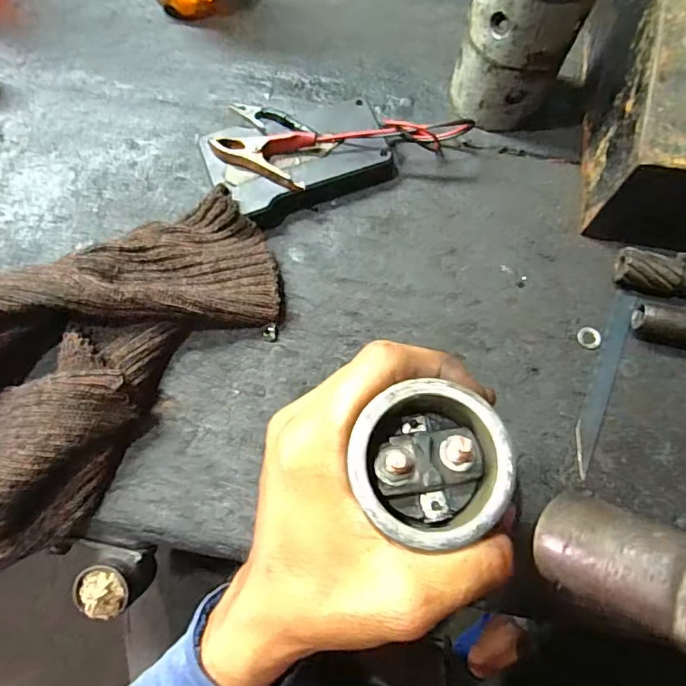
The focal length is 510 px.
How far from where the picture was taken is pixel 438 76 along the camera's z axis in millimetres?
379

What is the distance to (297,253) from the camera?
1.086 feet

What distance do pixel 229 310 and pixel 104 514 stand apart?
13.4cm

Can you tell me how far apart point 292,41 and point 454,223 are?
19.7cm

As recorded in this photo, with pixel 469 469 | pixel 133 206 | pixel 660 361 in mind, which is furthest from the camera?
pixel 133 206

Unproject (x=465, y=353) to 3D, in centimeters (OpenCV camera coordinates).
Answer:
(7.5, 0.6, 31.2)

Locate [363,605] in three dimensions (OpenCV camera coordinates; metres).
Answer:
(0.007, 0.093, 0.179)

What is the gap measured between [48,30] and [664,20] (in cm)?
42.5

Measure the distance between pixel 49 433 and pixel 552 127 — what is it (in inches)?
14.92

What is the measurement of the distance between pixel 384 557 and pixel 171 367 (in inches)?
7.39

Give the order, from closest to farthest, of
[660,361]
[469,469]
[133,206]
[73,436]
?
[469,469] → [73,436] → [660,361] → [133,206]

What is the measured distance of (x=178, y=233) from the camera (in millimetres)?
318

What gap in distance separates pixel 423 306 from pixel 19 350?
0.804ft

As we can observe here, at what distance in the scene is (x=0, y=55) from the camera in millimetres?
382

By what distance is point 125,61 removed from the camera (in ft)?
1.26

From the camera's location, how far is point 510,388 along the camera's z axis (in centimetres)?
30.5

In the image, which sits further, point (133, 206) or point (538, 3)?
point (133, 206)

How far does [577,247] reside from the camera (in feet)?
1.09

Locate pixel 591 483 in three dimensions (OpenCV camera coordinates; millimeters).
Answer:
(141, 80, 289)

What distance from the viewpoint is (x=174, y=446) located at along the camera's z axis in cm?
29.7

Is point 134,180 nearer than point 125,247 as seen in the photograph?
No

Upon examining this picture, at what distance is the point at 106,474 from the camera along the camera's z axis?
0.930 ft
